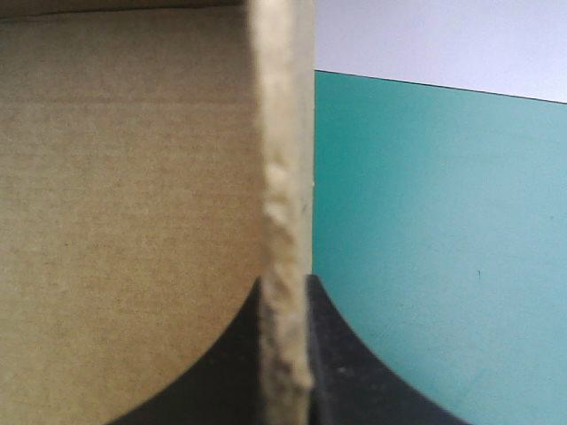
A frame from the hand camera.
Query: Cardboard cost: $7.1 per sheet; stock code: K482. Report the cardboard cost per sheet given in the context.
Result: $7.1 per sheet
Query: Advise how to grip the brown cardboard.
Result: Grip it gently by its edge so that it doesn't get crushed or bent.
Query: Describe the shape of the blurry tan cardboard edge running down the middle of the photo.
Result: A long, narrow vertical strip.
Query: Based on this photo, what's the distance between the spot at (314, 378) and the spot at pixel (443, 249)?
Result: approx. 39.4 centimetres
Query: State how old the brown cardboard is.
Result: Can't tell from the photo.
